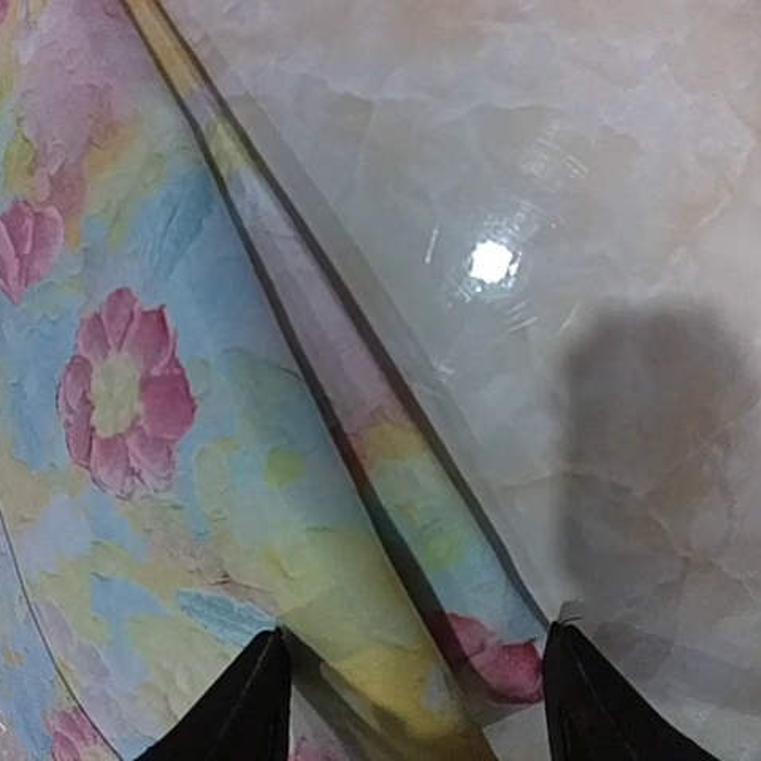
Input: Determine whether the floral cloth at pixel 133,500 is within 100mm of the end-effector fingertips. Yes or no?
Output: Yes
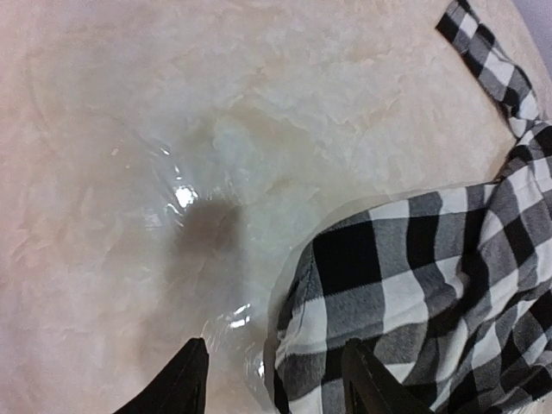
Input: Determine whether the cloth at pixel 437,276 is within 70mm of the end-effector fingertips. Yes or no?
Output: No
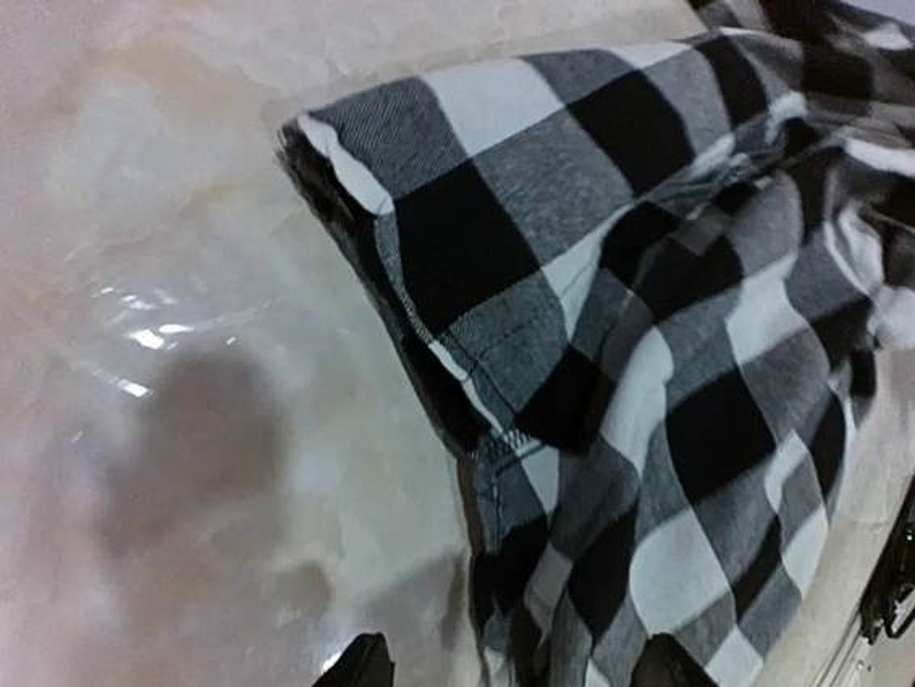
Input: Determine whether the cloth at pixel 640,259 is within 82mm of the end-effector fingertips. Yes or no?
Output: No
